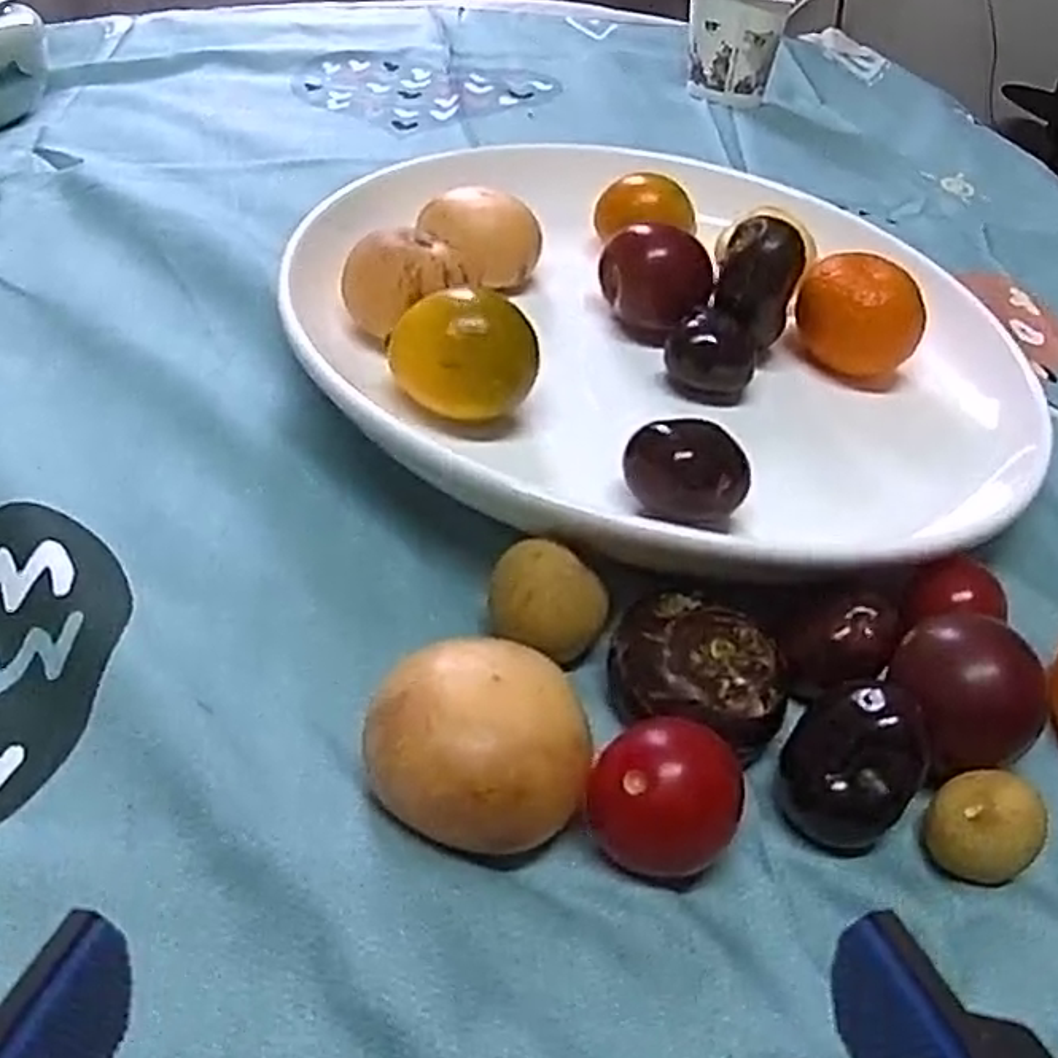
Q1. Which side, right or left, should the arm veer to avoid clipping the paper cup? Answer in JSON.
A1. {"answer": "left"}

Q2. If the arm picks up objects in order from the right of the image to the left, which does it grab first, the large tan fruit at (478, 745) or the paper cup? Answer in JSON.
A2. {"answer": "the paper cup"}

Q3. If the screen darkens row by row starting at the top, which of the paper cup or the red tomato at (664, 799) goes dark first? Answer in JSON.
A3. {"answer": "the paper cup"}

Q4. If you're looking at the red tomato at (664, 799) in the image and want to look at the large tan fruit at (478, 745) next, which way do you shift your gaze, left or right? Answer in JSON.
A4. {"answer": "left"}

